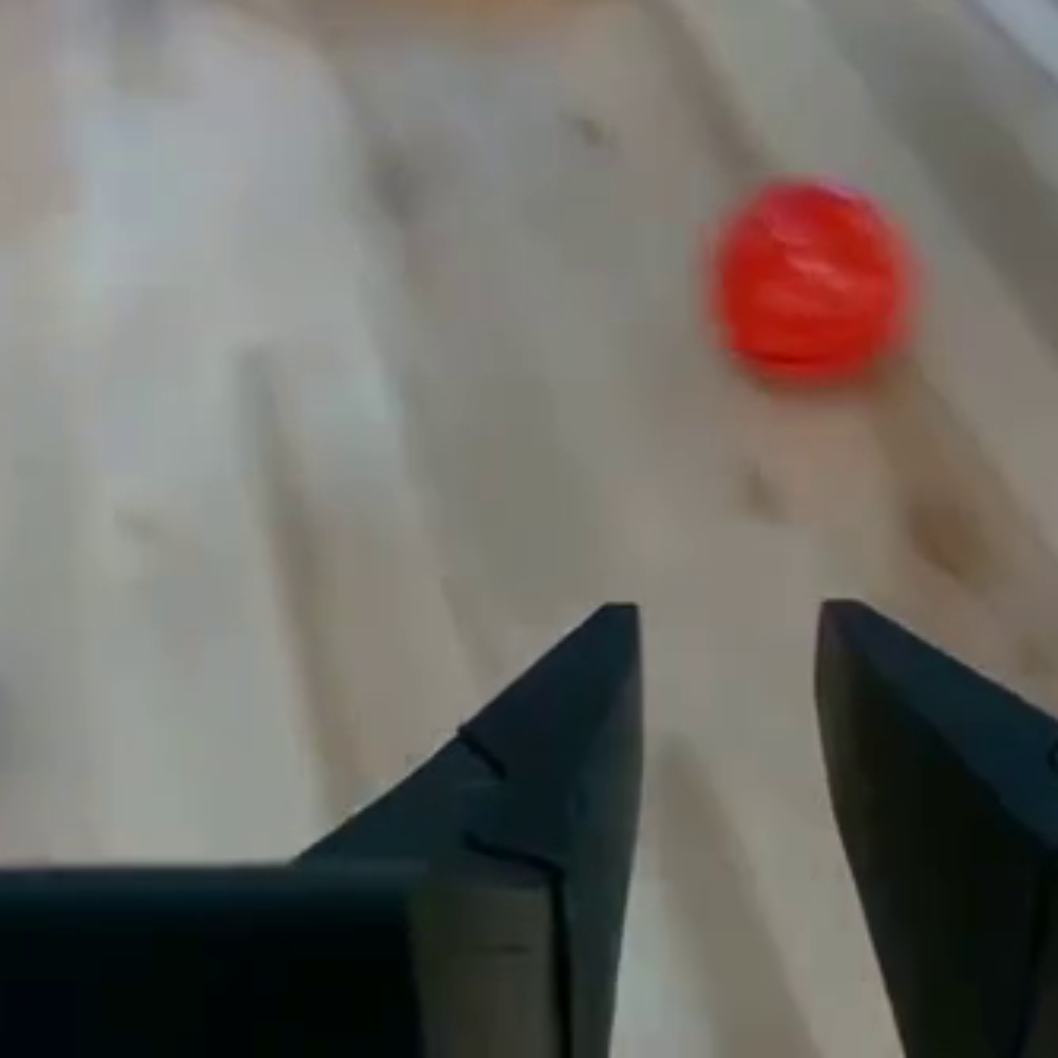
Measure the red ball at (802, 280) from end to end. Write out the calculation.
True size: about 5.1 cm
Edges: (714, 280), (910, 280)
Apparent size = 910 - 714 = 196 px
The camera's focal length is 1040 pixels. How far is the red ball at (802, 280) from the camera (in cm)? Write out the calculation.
Depth = focal length * true size / apparent size = 1040 * 5.1 / 196 = 27.1 cm
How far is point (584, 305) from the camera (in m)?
0.307
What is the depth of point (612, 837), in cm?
8.0
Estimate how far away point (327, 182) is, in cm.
34.1
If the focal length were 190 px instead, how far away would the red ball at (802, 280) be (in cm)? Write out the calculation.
Depth = focal length * true size / apparent size = 190 * 5.1 / 196 = 4.9 cm
